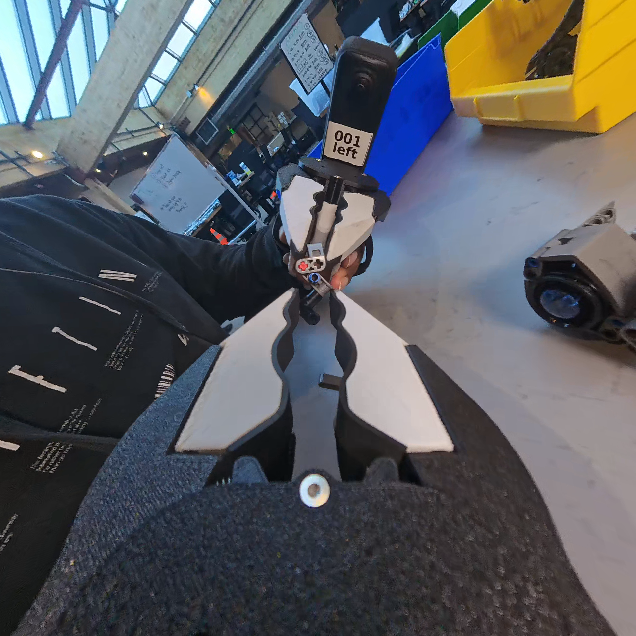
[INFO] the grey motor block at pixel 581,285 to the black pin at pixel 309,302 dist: 125 millimeters
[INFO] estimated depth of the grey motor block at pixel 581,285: 113 millimeters
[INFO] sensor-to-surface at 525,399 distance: 134 millimeters
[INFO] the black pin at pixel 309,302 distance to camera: 159 millimeters
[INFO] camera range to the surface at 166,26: 3595 millimeters
